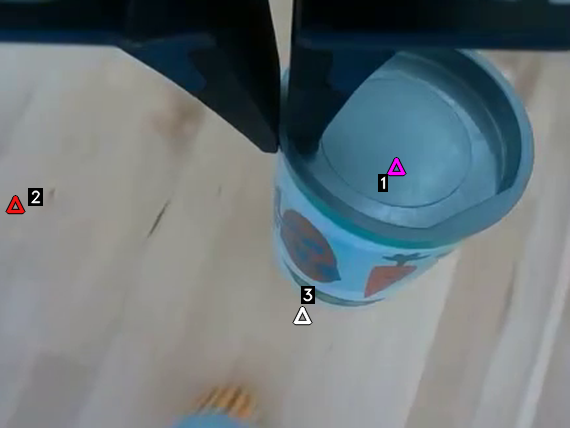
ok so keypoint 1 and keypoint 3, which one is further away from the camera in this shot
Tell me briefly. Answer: Keypoint 3.
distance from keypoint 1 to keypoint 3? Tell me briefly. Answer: Just about 24.4 centimetres.
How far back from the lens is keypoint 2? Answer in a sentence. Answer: It's roughly 36.4 centimetres from the lens.
